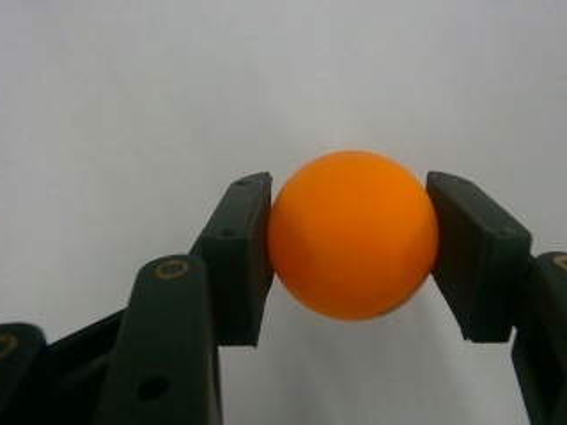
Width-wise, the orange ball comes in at 41 mm.
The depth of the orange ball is 87 mm.
